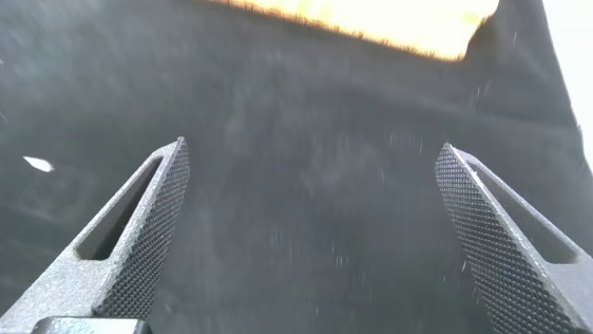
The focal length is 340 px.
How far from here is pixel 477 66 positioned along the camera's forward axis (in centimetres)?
41.4

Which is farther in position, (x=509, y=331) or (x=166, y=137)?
(x=166, y=137)

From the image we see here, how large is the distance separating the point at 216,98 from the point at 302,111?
86mm

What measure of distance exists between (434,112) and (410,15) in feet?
0.38

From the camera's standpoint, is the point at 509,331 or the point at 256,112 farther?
the point at 256,112

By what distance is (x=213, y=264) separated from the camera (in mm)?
253

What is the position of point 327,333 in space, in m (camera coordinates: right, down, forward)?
(0.022, 0.116, 0.238)

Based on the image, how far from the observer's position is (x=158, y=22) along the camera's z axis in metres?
0.39

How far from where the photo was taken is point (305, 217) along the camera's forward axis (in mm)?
284

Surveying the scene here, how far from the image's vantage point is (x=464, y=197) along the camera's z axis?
0.12 m

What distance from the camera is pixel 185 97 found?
335mm

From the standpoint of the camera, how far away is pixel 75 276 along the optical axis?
0.248ft

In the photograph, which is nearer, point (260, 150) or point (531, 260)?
point (531, 260)

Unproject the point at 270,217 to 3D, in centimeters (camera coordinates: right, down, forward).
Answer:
(-2.1, 4.1, 28.0)

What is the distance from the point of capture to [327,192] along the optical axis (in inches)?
11.74

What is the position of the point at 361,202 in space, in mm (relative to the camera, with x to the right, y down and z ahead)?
(56, 31, 298)

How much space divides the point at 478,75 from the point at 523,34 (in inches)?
4.89

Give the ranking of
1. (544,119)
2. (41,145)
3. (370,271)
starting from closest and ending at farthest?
(370,271)
(41,145)
(544,119)

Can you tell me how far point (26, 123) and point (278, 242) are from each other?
24.8cm

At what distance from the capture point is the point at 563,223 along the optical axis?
31.2 cm

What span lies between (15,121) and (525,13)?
2.054 ft

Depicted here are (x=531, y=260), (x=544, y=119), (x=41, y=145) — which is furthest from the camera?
(x=544, y=119)

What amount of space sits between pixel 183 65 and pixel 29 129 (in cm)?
15.2
